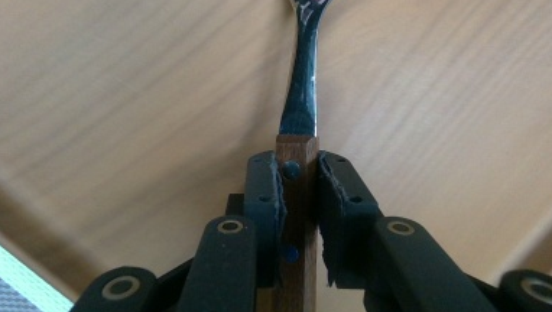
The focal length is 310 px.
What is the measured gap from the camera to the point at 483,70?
136mm

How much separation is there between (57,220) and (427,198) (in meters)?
0.15

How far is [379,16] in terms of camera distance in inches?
4.91

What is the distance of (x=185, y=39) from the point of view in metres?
0.11

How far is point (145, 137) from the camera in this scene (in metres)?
0.11

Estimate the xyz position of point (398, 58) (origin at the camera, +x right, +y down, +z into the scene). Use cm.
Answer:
(4.9, -4.0, 12.8)

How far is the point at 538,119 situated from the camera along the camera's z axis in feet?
0.47

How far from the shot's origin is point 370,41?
12.5 centimetres

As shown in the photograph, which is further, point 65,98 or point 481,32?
point 481,32

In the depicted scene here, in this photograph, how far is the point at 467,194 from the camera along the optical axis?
0.464 feet

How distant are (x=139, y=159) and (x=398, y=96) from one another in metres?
0.10

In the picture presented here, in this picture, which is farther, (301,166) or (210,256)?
(301,166)

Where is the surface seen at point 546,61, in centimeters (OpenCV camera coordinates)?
(12.0, -4.2, 14.2)

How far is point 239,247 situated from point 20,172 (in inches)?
3.60

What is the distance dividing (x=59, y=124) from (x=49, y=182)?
0.068ft

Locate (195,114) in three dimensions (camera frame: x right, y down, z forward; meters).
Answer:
(-0.029, -0.015, 0.115)

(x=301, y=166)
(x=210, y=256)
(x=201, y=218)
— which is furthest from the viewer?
(x=201, y=218)

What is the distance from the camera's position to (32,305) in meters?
0.11

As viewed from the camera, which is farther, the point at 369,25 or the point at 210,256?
the point at 369,25

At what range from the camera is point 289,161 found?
0.303ft

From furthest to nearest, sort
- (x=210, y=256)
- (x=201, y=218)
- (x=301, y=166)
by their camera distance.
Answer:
1. (x=201, y=218)
2. (x=301, y=166)
3. (x=210, y=256)

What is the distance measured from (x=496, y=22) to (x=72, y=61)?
0.17 m

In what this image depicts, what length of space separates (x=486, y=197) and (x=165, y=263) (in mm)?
142
